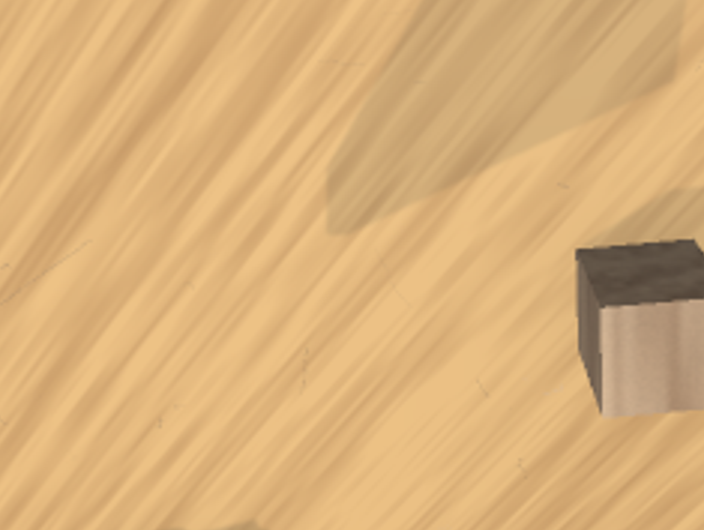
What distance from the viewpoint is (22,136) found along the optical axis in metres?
0.16

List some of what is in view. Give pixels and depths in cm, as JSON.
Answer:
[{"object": "block", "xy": [654, 327], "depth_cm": 14.8}]

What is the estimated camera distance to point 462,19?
0.15 metres

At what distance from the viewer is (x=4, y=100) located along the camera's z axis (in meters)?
0.16

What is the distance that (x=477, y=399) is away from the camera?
0.18 meters

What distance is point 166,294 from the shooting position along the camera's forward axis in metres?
0.17

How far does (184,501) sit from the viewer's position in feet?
0.63
